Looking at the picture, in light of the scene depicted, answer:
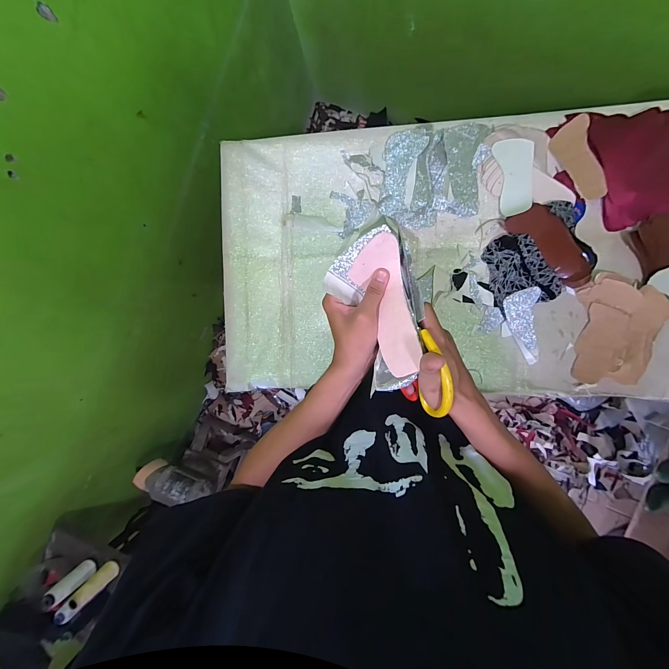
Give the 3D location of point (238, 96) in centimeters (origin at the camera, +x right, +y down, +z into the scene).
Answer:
(-30.6, -75.8, 94.6)

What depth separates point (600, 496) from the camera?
134.5 cm

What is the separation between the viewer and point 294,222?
720 mm

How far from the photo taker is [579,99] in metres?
0.964

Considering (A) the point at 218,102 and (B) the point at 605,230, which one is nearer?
(B) the point at 605,230

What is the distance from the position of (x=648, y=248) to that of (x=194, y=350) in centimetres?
142.0

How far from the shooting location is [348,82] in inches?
50.07

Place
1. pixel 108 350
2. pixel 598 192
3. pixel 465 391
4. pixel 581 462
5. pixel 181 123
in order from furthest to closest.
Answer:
pixel 581 462, pixel 108 350, pixel 181 123, pixel 598 192, pixel 465 391

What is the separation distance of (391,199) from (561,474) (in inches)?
58.14

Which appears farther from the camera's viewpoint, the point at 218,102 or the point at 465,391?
the point at 218,102

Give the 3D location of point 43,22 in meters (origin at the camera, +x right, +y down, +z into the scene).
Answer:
(-0.461, -0.495, 0.471)

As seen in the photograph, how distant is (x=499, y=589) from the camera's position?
7.87 inches

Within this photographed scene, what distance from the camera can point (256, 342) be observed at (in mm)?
743

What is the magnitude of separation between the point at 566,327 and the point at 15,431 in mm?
1251

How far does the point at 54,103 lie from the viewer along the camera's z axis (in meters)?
0.523

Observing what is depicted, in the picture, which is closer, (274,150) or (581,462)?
(274,150)

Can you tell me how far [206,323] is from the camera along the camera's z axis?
1286 millimetres

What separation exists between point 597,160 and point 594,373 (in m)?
0.436

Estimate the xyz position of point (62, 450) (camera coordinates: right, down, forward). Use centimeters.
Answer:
(-74.9, 31.9, 82.0)

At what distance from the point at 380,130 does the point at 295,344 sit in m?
0.536

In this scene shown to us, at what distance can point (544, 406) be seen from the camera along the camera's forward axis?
1.375 meters

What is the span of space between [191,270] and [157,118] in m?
0.456

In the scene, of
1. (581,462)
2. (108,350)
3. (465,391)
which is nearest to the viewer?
(465,391)
